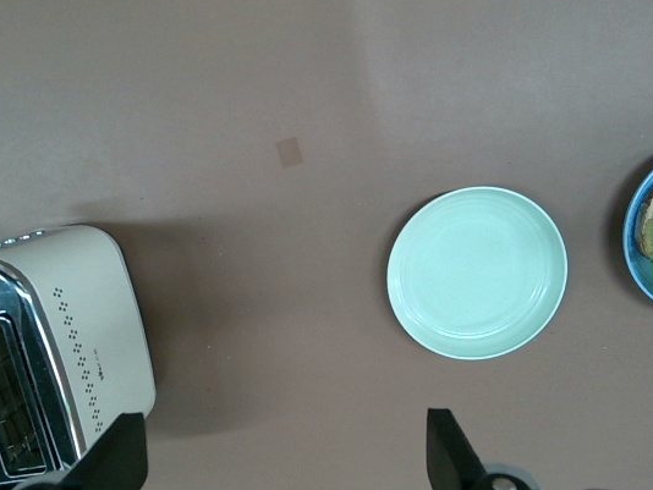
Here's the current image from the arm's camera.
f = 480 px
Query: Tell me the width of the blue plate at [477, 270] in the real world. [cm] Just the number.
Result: 19.9
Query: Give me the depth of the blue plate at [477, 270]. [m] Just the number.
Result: 0.540
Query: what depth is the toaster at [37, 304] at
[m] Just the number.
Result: 0.381
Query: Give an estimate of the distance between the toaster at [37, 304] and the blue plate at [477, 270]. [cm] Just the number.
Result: 43.9
